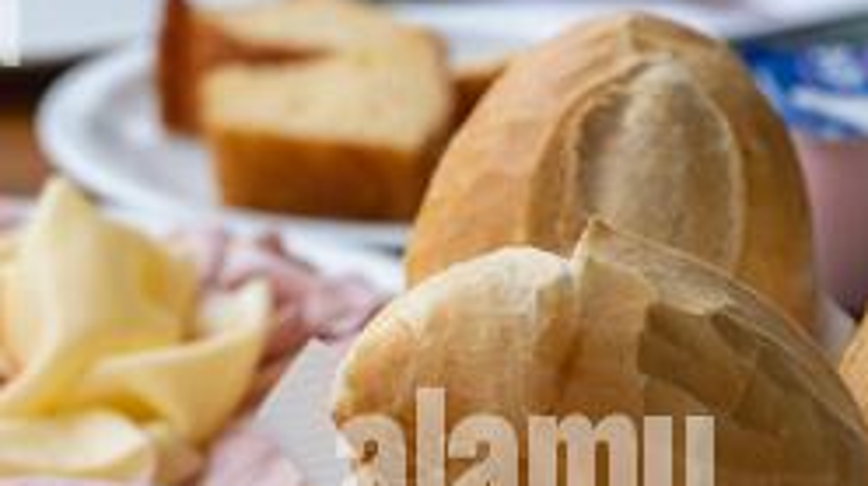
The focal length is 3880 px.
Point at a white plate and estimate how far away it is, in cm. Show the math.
Position in the image: (176, 166)
Edges: (47, 152), (533, 36)
Span in pixels = √((533 − 47)² + (152 − 36)²) = 500 px
Physical span ≈ 15.5 cm
Distance from the camera = focal length × physical span ÷ span in pixels = 3880 × 15.5 ÷ 500 = 120.3 cm
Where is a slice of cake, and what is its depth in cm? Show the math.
Position in the image: (253, 40)
Edges: (155, 68), (379, 5)
Span in pixels = √((379 − 155)² + (68 − 5)²) = 233 px
Physical span ≈ 7.5 cm
Distance from the camera = focal length × physical span ÷ span in pixels = 3880 × 7.5 ÷ 233 = 124.9 cm
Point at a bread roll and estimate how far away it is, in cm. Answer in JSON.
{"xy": [628, 372], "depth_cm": 77.3}
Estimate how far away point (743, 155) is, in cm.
90.1
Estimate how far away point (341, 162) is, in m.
1.156
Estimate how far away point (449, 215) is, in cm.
89.3
